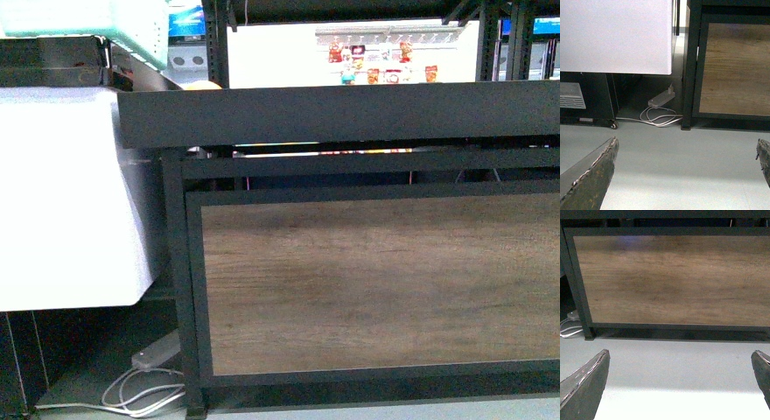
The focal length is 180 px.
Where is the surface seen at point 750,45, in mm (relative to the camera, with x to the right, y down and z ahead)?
(355, -246, 709)

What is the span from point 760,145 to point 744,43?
28.70 inches

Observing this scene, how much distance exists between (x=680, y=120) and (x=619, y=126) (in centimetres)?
34.3

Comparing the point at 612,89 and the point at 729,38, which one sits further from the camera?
the point at 612,89

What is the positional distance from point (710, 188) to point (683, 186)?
10.8 cm

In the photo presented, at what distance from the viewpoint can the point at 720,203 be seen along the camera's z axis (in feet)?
2.088

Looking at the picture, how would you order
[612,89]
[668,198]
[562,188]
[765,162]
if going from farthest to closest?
[612,89]
[668,198]
[765,162]
[562,188]

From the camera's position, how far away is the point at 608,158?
0.086m

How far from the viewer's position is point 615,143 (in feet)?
0.306

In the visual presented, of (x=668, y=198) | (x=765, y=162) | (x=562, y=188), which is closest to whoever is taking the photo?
(x=562, y=188)

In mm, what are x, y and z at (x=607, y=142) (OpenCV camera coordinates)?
(-29, 19, 90)

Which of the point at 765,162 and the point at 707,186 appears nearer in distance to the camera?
the point at 765,162

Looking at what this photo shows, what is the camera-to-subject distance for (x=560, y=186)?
63mm

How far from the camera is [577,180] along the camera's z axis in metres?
0.066

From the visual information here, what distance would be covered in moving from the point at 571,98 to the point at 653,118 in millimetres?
443

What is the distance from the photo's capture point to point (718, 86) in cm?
81.8

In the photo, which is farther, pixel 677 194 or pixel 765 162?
pixel 677 194

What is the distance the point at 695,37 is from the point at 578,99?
655 mm

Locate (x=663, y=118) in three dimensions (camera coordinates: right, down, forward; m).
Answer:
(-0.006, 0.081, 1.024)

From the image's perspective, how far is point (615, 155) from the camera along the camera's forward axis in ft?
0.312

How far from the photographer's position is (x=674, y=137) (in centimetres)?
90.9

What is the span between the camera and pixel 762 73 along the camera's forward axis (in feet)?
2.510
